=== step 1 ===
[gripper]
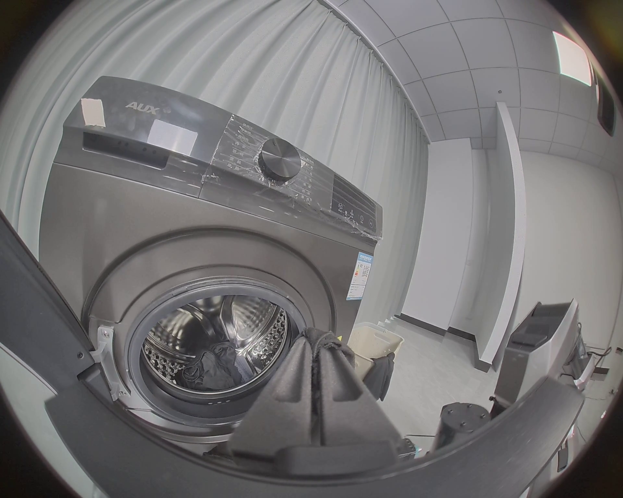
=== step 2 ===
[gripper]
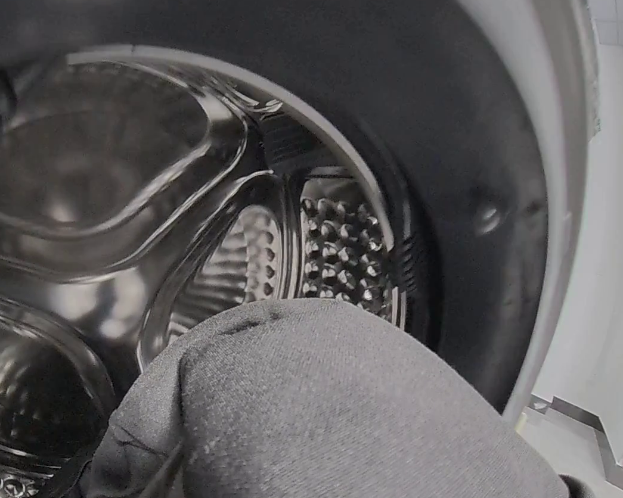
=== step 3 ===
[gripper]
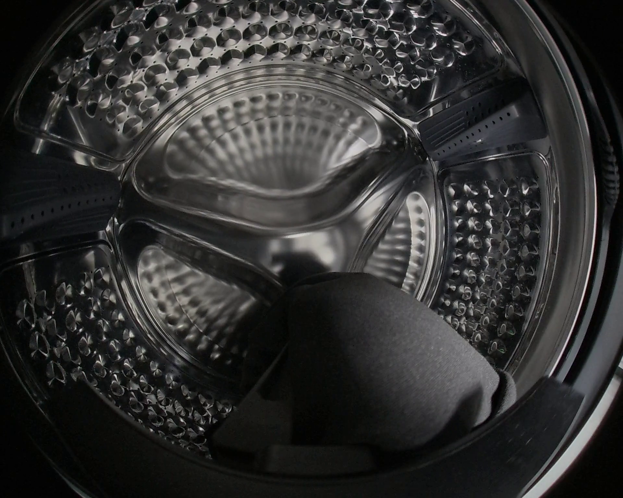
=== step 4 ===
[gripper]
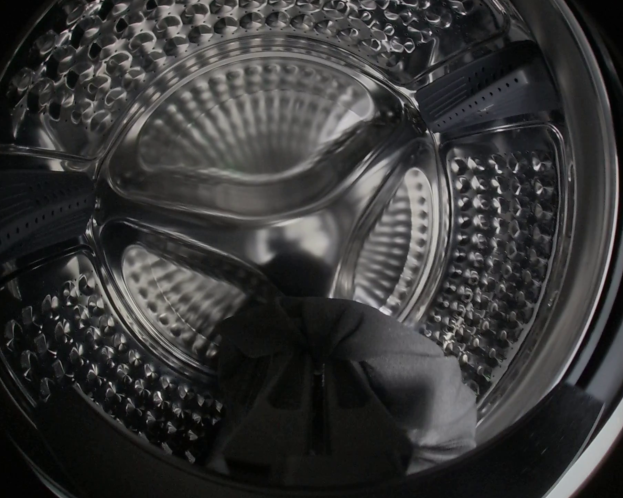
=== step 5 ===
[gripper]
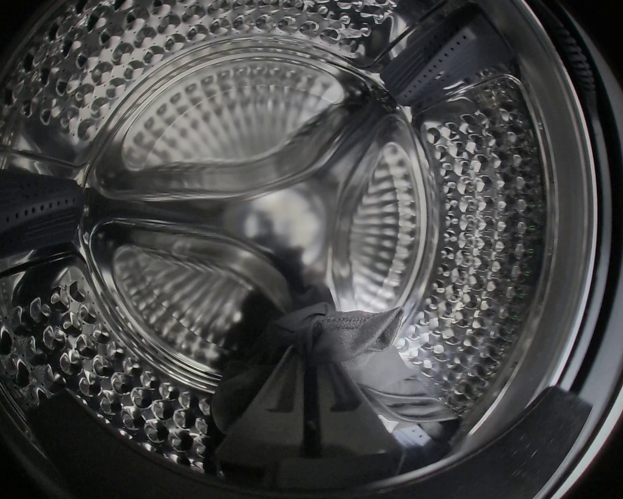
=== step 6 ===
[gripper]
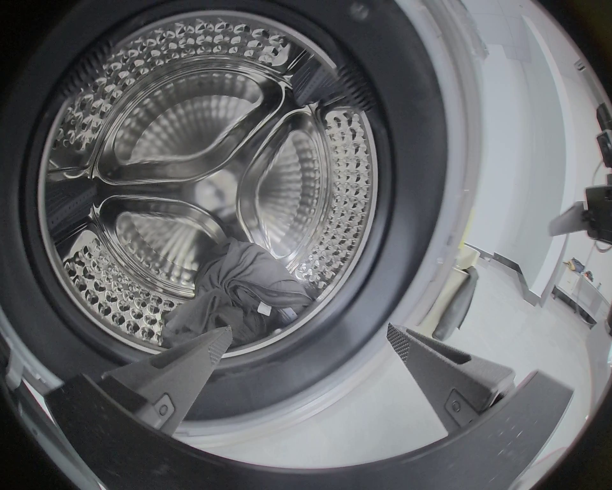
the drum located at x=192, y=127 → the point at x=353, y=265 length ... 344 mm
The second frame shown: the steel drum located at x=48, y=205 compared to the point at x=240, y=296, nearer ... the steel drum located at x=48, y=205
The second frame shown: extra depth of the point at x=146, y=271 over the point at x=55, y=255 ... 63 mm
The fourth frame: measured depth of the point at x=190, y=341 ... 194 mm
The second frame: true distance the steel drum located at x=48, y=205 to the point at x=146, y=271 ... 116 mm
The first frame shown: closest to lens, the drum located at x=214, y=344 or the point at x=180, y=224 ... the point at x=180, y=224
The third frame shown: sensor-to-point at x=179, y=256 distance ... 172 mm
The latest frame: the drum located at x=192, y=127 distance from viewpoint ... 216 mm
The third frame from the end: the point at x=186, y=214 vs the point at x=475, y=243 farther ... the point at x=475, y=243
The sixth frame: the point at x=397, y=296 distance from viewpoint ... 138 mm
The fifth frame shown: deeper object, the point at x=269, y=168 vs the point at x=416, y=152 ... the point at x=416, y=152
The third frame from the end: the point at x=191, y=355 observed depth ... 191 mm
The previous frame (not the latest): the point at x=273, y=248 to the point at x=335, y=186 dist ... 96 mm
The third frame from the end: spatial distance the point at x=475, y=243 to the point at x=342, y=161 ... 216 mm
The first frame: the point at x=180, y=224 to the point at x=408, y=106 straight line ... 2888 mm
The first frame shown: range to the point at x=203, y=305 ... 437 mm
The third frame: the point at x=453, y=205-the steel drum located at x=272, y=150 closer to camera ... the steel drum located at x=272, y=150
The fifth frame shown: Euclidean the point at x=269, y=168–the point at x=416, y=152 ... 226 mm
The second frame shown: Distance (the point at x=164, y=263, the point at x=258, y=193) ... 143 mm
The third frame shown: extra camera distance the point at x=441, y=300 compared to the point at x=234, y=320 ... 37 mm
